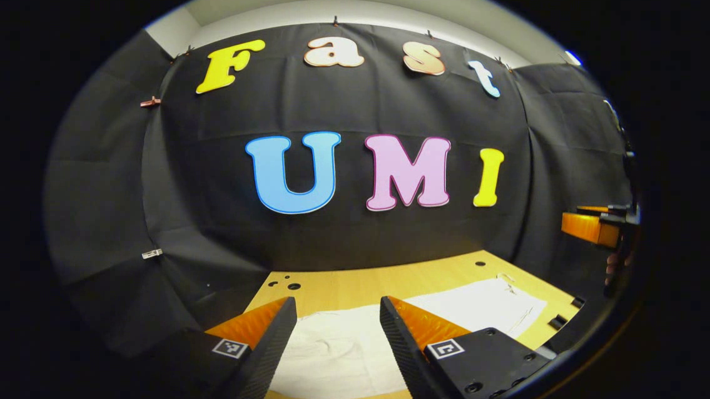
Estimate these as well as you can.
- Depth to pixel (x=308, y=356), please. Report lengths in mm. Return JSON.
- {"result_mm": 333}
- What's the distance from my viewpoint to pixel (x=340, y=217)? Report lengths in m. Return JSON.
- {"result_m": 0.741}
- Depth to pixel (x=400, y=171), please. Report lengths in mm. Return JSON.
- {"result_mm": 712}
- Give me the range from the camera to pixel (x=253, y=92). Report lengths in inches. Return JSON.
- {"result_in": 22.1}
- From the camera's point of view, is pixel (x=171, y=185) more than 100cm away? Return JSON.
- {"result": false}
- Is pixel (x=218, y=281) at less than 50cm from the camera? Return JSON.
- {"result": false}
